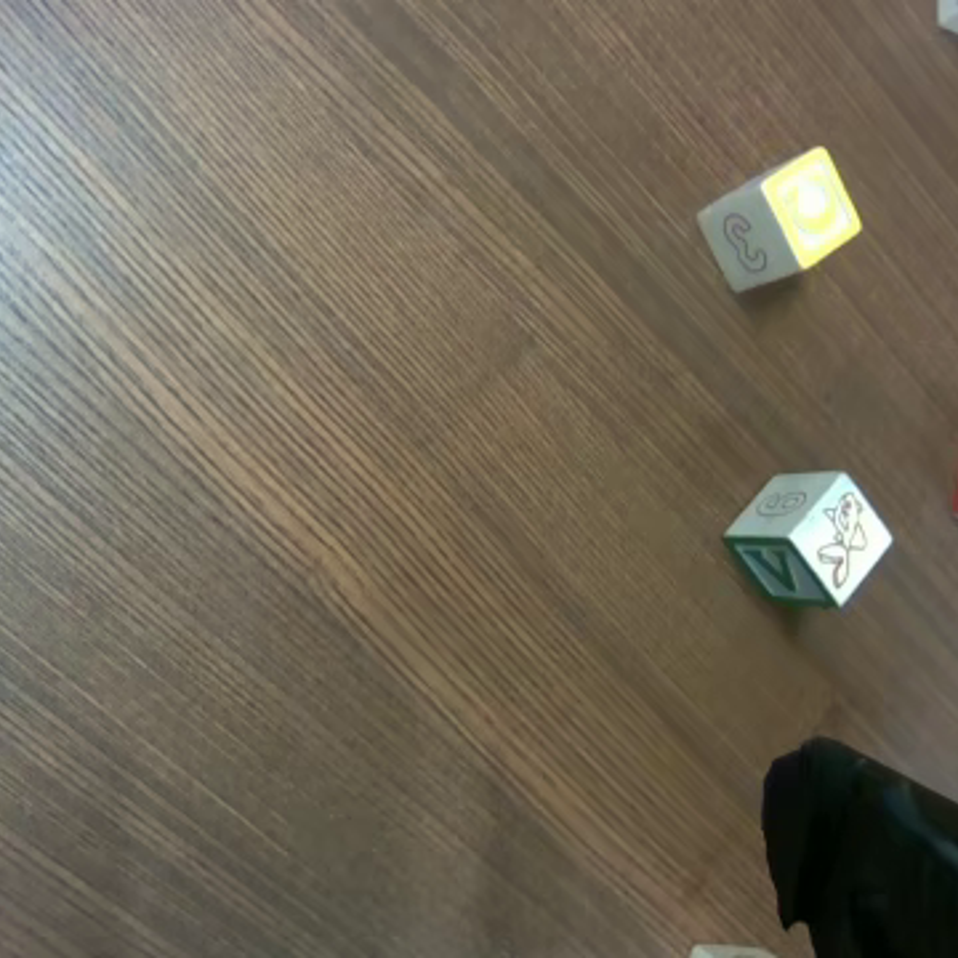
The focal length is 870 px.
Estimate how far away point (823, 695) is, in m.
0.29
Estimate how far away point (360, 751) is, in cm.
24.1
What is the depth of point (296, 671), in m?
0.24
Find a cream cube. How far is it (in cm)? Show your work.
Pixel: (807, 536)
Edges: (762, 490), (858, 586)
Span in the image = √((858 - 762)² + (586 - 490)²) = 136 px
True span ≈ 4.0 cm
Depth = focal length × true span / span in the image = 870 × 4.0 / 136 = 25.6 cm
